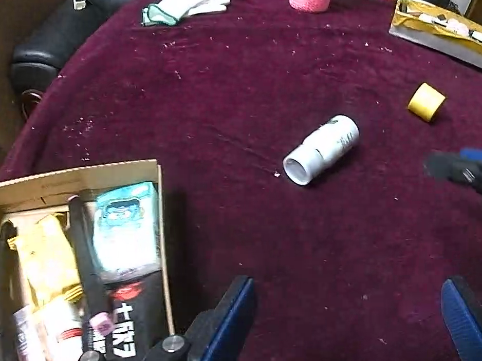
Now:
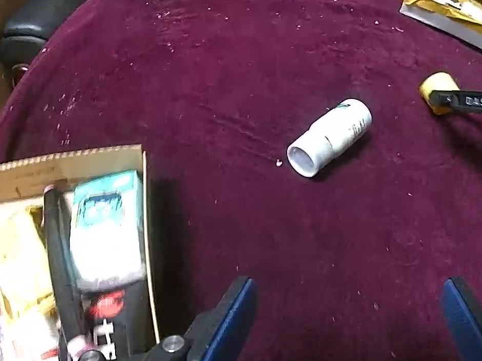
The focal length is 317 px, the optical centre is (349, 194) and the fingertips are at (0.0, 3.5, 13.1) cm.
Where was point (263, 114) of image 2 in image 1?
[263, 133]
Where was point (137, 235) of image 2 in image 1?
[154, 235]
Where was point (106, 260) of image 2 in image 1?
[127, 256]
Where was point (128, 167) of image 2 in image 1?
[145, 178]
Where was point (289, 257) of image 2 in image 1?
[287, 256]
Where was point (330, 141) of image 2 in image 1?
[320, 153]
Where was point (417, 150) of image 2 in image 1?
[405, 160]
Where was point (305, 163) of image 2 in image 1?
[299, 173]
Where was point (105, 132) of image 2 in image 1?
[122, 150]
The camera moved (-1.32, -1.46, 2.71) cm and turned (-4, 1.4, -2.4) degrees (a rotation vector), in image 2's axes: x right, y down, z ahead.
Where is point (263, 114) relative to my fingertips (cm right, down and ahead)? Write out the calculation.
Match in image 1: (263, 133)
Lens distortion: small
Without the rotation = (263, 133) rotated by (4, -1.4, 2.4) degrees = (256, 105)
Shift in y = 105 - 114 = -9 px, too small to triangulate
Depth ≈ 27.4 cm
Right of the camera ≈ -7.8 cm
Down from the camera ≈ -7.3 cm
From the fingertips = (right, down, depth) - fingertips = (-7.8, -7.3, 27.4) - (0.0, 3.5, 13.1) = (-7.8, -10.8, 14.3) cm
If I closed now, would that point be between the fingertips? no
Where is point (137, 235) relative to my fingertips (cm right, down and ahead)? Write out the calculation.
Match in image 1: (154, 235)
Lens distortion: too large to triangulate
Depth ≈ 15.4 cm
Right of the camera ≈ -12.4 cm
Down from the camera ≈ 2.4 cm
From the fingertips = (right, down, depth) - fingertips = (-12.4, 2.4, 15.4) - (0.0, 3.5, 13.1) = (-12.4, -1.1, 2.3) cm
If I closed now, would that point be between the fingertips? no
